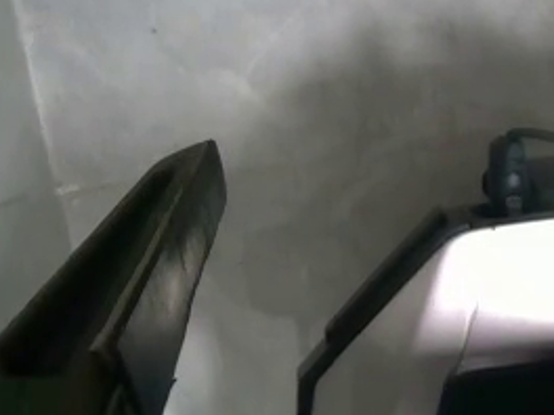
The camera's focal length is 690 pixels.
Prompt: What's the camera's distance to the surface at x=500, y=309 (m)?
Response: 0.406 m

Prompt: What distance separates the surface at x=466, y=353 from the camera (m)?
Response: 0.419 m

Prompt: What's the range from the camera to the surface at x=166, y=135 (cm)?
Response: 65.4 cm

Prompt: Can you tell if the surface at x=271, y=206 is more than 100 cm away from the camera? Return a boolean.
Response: False

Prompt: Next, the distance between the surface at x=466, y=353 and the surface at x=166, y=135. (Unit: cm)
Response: 35.5 cm

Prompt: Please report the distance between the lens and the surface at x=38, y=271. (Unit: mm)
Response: 641 mm

